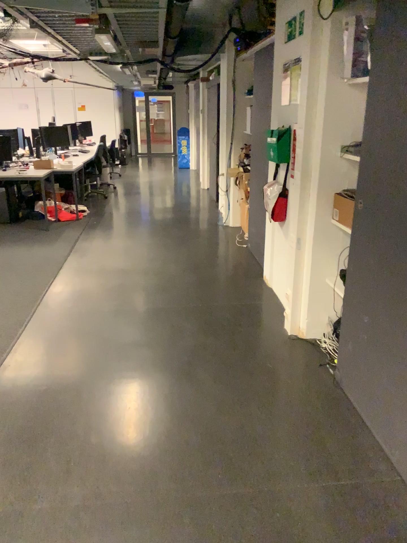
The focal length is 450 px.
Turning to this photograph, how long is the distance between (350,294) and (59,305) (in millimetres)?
2345

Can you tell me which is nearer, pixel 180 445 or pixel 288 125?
pixel 180 445

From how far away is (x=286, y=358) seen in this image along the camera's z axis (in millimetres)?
2881

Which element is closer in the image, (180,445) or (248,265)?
(180,445)

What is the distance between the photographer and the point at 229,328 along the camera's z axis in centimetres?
327

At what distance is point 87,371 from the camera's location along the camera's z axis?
8.96 ft

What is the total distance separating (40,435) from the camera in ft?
7.19

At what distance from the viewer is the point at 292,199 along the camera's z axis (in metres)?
3.05

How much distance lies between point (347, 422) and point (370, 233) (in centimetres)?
96

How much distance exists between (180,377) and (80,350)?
0.75 m

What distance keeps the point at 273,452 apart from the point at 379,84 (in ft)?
5.63

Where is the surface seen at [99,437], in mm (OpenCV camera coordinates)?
(-498, 828, 2178)

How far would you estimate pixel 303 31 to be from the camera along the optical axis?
2770mm

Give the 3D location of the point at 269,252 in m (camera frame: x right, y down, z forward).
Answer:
(0.59, -0.12, 3.99)

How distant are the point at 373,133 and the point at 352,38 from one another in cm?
65

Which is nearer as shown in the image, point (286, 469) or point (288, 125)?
point (286, 469)

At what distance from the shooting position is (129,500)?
183 cm

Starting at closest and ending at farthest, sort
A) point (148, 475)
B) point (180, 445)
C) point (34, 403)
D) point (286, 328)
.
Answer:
point (148, 475) → point (180, 445) → point (34, 403) → point (286, 328)

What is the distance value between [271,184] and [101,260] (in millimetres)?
2032

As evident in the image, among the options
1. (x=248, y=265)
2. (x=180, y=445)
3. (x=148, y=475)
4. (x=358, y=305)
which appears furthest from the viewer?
(x=248, y=265)

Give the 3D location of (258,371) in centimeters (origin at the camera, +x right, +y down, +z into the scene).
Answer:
(34, 64, 273)

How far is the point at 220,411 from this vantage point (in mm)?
2367

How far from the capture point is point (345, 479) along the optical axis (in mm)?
1928
